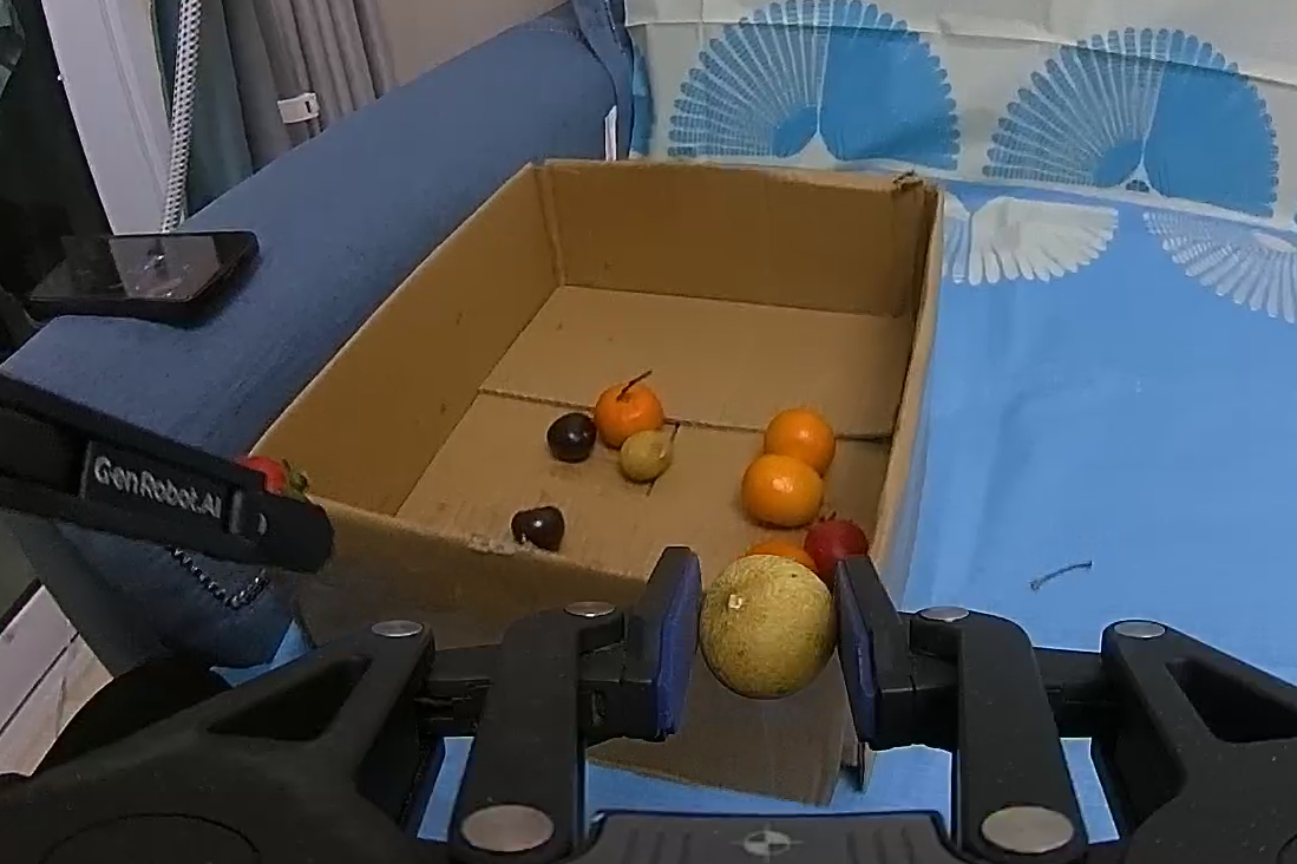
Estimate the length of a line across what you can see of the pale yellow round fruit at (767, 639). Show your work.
Real size ≈ 2.2 cm
Edge pixels: (767, 554), (767, 699)
Size in pixels = 699 − 554 = 145 px
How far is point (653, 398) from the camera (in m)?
0.51
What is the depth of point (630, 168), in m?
0.59
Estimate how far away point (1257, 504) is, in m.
0.47
